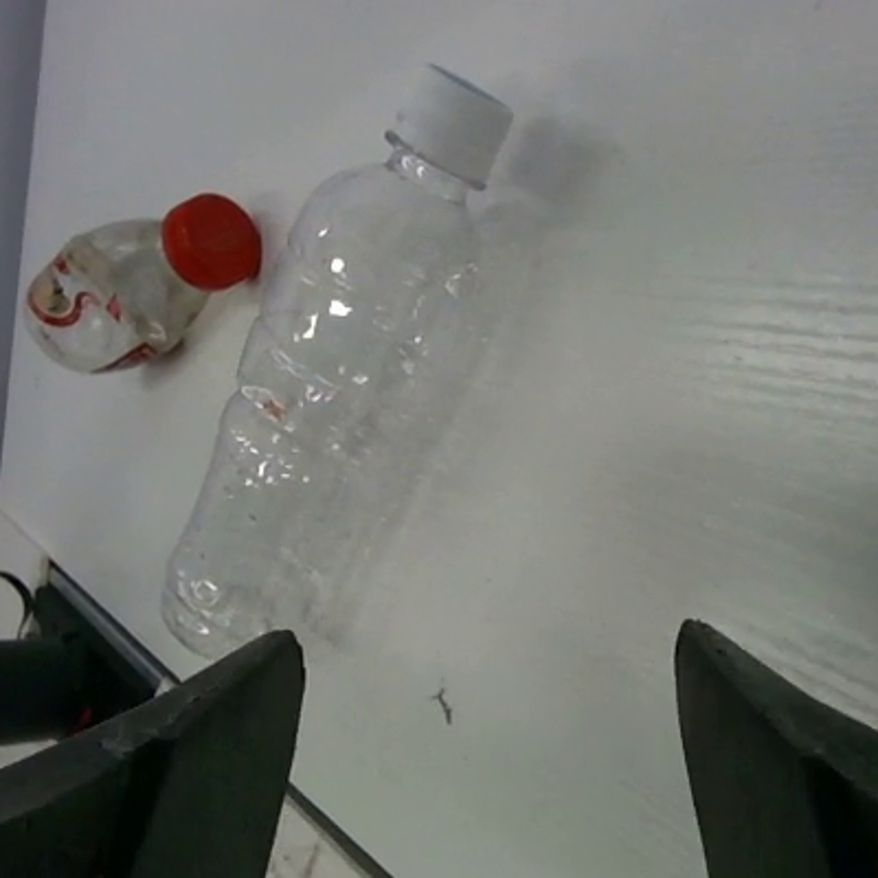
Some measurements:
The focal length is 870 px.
Prompt: If you stood opposite the camera facing the lens, which side is the red cap seen at <209, 231> on, right or left?
Response: Right

Prompt: To push the white-capped plastic bottle seen at <378, 251> away from the red cap seen at <209, 231>, which side of the white-capped plastic bottle seen at <378, 251> does my hand go on, left or right, from the camera's view?
Response: Left

